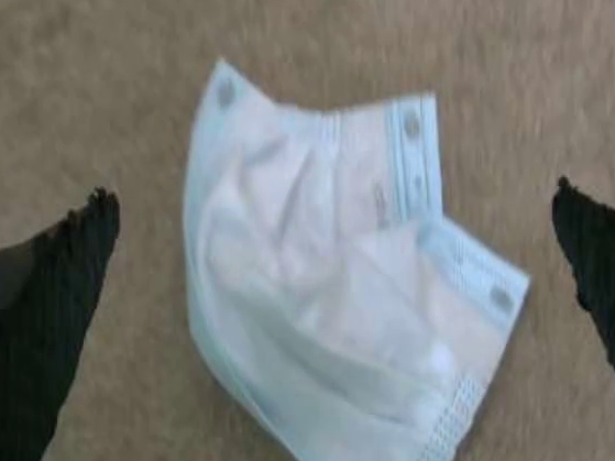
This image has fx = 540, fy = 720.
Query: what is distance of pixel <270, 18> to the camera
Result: Somewhere near 238 mm.
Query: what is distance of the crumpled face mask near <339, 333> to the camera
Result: Somewhere near 180 mm.
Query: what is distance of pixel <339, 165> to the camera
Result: Somewhere near 204 mm.
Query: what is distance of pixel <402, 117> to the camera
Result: Somewhere near 209 mm.
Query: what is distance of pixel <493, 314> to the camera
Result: Somewhere near 185 mm.
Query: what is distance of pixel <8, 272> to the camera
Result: Somewhere near 86 mm.
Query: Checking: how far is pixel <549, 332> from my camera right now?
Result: It's about 191 mm away.
